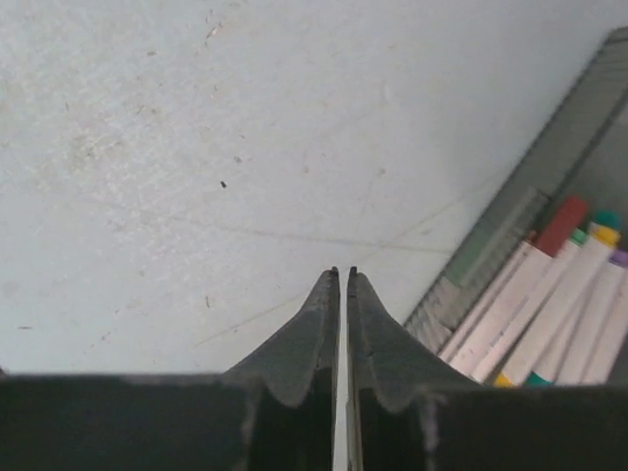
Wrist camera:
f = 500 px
Not the pixel distance, the real one: how far is the spot at [222, 105] from the spot at [456, 36]? I need it in millimeters. Digits only.

113

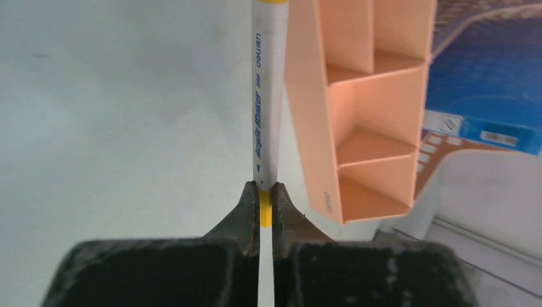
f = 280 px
Not the pixel distance, the real one: how far is the spot at [505, 87] from the spot at [132, 222]? I need it in millimeters. Digits only.

308

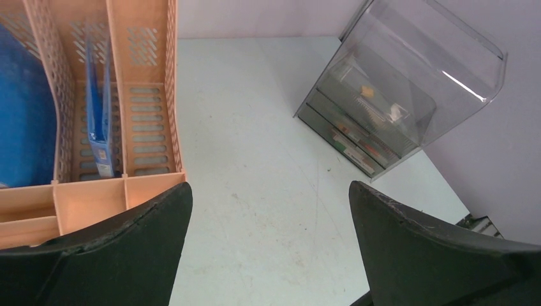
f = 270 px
Not the pixel distance, the real one: how far is the spot at [258, 51] from the spot at [280, 100]? I need it in millimeters. Digits only.

175

